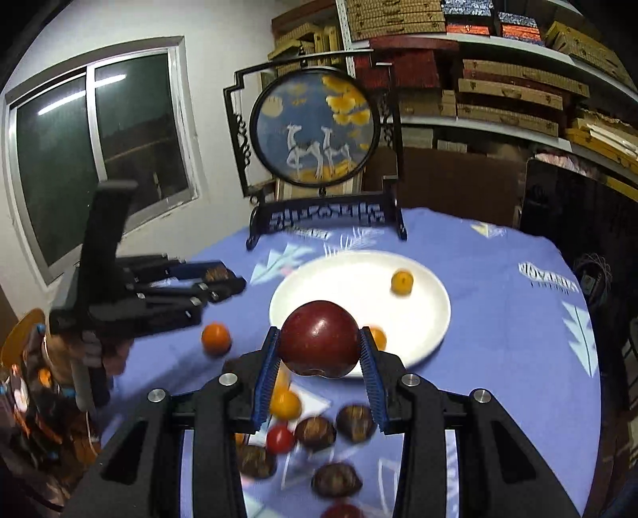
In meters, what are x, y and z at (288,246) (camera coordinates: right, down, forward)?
(-0.074, -0.057, 0.569)

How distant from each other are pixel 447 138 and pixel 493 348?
113.5 centimetres

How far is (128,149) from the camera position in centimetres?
94.1

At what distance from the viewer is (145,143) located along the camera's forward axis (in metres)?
1.01

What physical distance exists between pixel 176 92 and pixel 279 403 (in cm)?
161.6

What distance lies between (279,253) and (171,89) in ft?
4.50

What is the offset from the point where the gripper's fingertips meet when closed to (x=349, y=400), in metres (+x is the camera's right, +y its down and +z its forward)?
(0.031, 0.105, 0.113)

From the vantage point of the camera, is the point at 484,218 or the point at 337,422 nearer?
the point at 337,422

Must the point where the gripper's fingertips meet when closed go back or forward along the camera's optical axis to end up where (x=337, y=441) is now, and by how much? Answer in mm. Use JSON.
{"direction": "forward", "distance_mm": 74}

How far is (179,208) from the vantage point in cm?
122.9

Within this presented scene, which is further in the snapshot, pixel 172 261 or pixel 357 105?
pixel 357 105

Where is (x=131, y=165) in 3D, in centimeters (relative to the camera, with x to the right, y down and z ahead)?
(-107.8, -60.7, 99.3)

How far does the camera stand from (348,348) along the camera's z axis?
103 mm

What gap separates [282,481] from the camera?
0.17 meters

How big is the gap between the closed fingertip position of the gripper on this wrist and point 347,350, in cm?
2.9

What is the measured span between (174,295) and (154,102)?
5.004ft

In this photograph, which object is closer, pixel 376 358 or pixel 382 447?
pixel 376 358

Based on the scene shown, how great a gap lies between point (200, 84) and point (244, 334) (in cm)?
147.9

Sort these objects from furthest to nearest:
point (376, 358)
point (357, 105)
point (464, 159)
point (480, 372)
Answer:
point (464, 159) > point (357, 105) > point (480, 372) > point (376, 358)

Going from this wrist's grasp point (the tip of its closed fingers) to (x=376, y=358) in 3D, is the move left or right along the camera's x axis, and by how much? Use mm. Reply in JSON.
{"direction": "right", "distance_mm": 21}

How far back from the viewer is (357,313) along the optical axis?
0.35m

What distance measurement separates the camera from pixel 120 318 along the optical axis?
11.0cm

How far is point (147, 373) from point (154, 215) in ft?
3.99

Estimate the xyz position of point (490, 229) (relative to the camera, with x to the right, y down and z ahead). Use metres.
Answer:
(0.449, -0.110, 0.530)

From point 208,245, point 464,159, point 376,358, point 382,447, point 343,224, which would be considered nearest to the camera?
point 376,358

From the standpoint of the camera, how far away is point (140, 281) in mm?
182

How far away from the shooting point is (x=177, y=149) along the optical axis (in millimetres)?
1160
